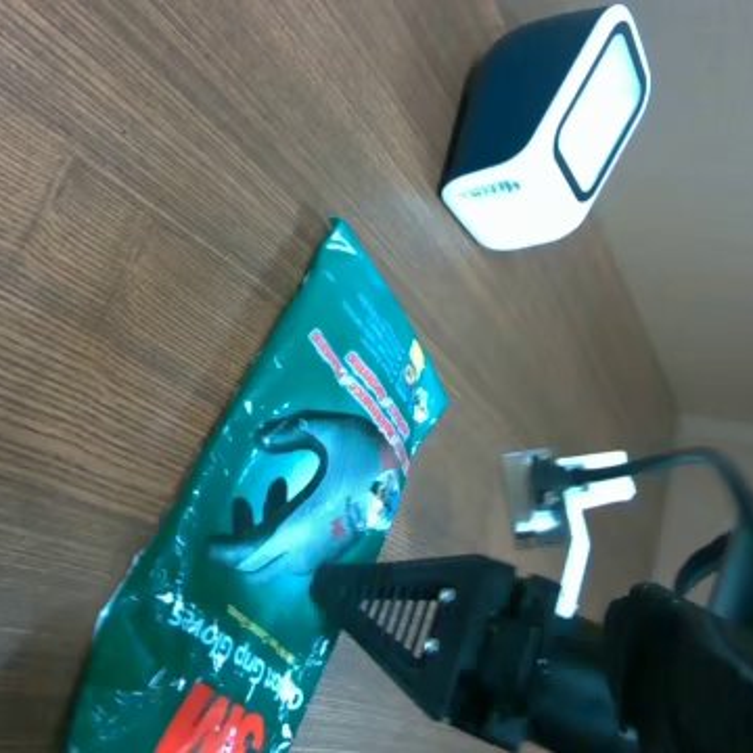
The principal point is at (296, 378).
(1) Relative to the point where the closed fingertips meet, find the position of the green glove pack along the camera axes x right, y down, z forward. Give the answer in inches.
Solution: -1.2, 2.7, 6.8
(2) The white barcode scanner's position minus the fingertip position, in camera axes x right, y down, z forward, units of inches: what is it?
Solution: 5.6, -7.6, 10.4
